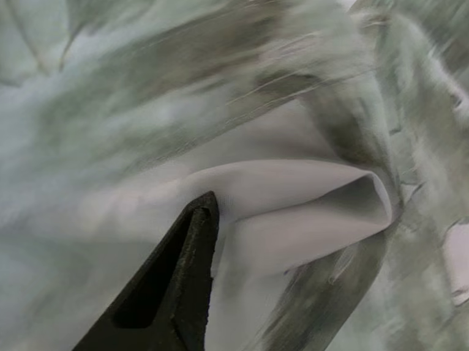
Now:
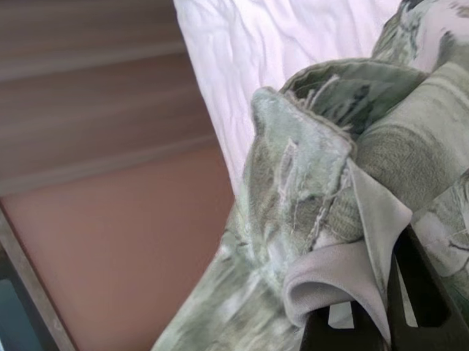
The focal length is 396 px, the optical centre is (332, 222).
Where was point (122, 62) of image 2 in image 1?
out of view
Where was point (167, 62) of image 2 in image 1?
out of view
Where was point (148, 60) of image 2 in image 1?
out of view
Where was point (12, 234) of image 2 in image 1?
out of view
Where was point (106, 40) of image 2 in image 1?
out of view
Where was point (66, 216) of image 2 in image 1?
out of view
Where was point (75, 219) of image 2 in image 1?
out of view
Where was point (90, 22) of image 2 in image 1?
out of view
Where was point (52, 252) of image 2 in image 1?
out of view
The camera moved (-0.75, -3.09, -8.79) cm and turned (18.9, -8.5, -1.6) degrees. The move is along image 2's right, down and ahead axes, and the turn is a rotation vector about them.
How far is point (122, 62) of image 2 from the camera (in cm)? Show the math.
Match in image 1: out of view, so can't triangulate
Estimated depth ≈ 122.5 cm
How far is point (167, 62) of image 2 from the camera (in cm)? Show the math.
Match in image 1: out of view, so can't triangulate
Estimated depth ≈ 128.5 cm
